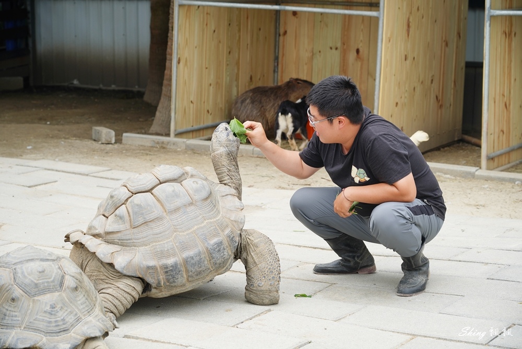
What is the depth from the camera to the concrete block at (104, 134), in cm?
907.8
